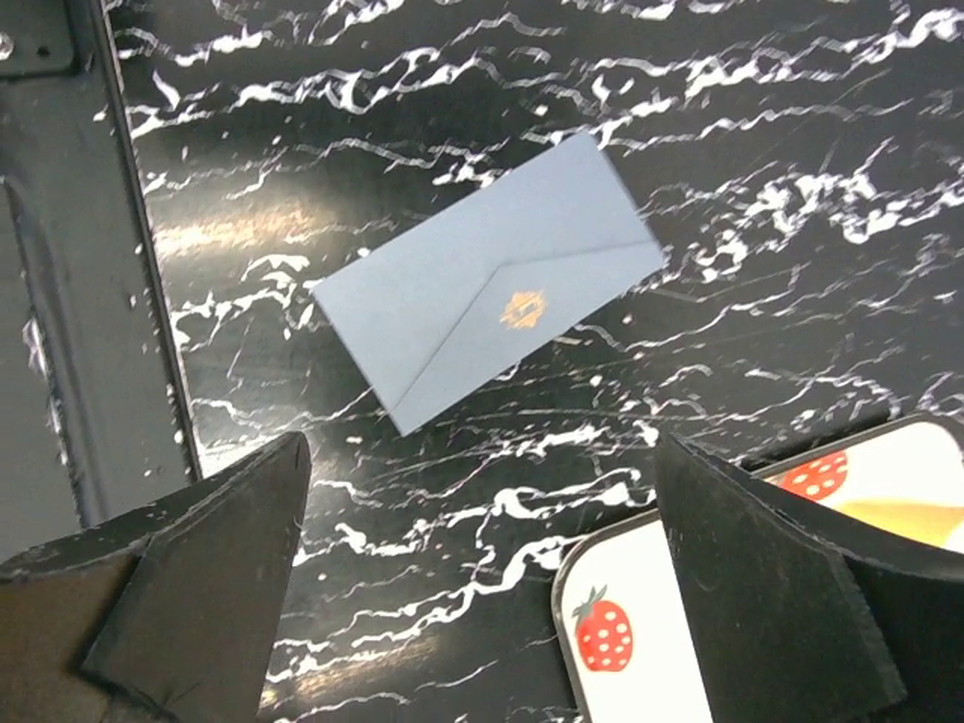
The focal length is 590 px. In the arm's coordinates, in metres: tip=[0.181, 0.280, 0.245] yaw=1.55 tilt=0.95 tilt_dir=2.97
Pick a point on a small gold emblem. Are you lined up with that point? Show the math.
Small gold emblem: at (523, 309)
Where the gripper would land if it went straight down: (407, 423)
Error right in the image ~ 0.075 m
Error up in the image ~ 0.075 m
Image right, in the arm's axes = (cos(yaw), sin(yaw)) = (cos(1.55), sin(1.55)) = (0.021, 1.000)
Image up, in the arm's axes = (-sin(yaw), cos(yaw)) = (-1.000, 0.021)
Move = error right * image right + error up * image up = 0.075 * (0.021, 1.000) + 0.075 * (-1.000, 0.021) = (-0.073, 0.077) m
Target = tip + move = (0.181, 0.280) + (-0.073, 0.077) = (0.108, 0.357) m
Distance to move = sqrt((-0.073)**2 + 0.077**2) = 0.106 m
Lined up (within 0.02 m)? 0.106 >= 0.02, so no
